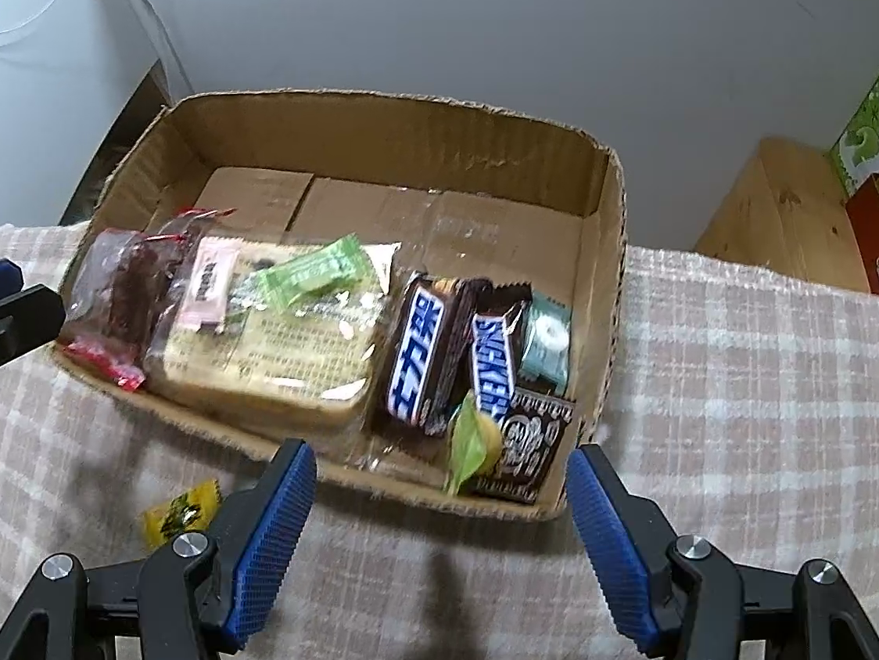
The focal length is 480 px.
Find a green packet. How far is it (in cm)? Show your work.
Position in the image: (340, 264)
Edges: (259, 297), (367, 254)
Apparent span = √((367 − 259)² + (297 − 254)²) = 116 px
True span ≈ 5.2 cm
Distance from the camera = focal length × true span / apparent span = 480 × 5.2 / 116 = 21.5 cm
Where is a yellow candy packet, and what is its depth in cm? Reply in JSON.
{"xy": [192, 508], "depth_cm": 20.4}
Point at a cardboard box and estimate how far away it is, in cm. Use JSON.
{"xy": [505, 197], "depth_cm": 25.3}
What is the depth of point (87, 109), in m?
0.484
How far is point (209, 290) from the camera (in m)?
0.197
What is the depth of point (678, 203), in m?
0.796
